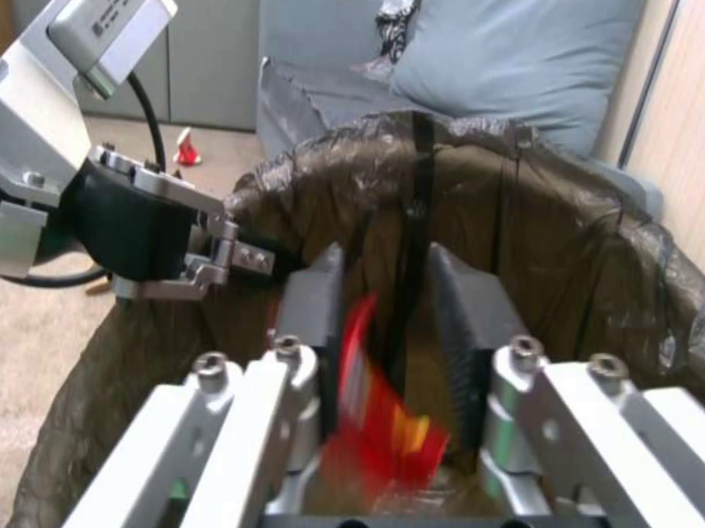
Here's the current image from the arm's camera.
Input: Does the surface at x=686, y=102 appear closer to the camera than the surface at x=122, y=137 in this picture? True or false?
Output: true
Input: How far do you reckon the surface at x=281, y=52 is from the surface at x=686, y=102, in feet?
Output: 4.5
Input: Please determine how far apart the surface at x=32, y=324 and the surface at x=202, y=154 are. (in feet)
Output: 3.1
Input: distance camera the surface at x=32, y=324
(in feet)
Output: 2.0
